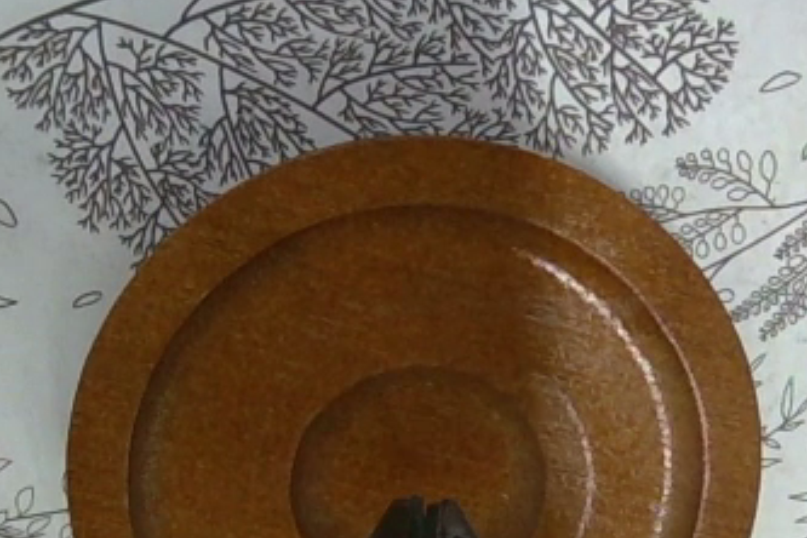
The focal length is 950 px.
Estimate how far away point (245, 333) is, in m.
0.14
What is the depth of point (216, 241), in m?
0.14
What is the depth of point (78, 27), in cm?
13.6
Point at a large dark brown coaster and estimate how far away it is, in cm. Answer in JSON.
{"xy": [435, 318], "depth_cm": 14.4}
